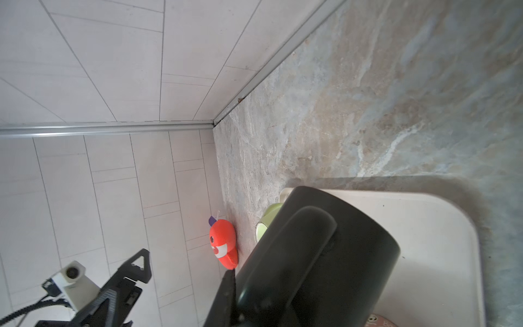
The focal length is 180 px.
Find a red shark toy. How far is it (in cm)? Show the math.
Pixel: (222, 234)
Opposite edges: (210, 243), (235, 241)
Span in the image = sqrt((235 - 210)**2 + (243 - 241)**2) = 25 px
Real span ~ 8.6 cm
Depth = focal length * real span / span in the image = 180 * 8.6 / 25 = 61.9 cm
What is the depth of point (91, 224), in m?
0.639
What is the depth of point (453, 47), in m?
0.157
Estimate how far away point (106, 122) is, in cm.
62.0
